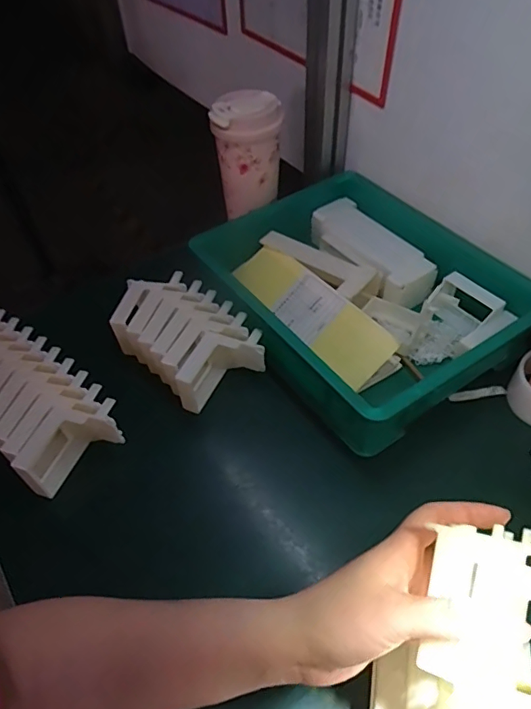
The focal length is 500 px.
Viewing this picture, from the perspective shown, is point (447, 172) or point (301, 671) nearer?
point (301, 671)

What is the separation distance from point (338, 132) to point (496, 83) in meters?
0.24

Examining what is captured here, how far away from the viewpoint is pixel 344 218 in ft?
2.41

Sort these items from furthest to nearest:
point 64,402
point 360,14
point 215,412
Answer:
point 360,14
point 215,412
point 64,402

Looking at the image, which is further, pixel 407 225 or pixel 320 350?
pixel 407 225

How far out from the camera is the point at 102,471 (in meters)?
0.52

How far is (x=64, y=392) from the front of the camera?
51.9 cm

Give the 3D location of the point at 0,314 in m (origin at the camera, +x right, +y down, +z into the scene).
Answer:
(-0.323, -0.048, 0.611)

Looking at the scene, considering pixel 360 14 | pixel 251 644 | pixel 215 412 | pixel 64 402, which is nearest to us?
pixel 251 644

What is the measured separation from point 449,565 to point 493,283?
41.5 cm

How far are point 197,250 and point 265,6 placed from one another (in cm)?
39.5

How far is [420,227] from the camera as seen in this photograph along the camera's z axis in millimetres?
670

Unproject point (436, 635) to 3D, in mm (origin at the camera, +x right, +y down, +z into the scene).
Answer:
(86, 142, 246)

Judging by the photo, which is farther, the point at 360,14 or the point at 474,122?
the point at 360,14

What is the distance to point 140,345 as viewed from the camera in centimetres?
57.5

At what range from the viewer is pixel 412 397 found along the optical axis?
1.538 ft

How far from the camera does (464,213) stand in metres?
0.60

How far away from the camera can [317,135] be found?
0.72 m

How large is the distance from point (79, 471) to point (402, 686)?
364 mm

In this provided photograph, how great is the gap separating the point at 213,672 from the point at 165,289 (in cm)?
45.9

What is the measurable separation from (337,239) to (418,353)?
0.21 m

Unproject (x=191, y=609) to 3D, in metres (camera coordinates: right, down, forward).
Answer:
(-0.045, 0.157, 0.296)

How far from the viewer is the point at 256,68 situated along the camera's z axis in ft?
2.91
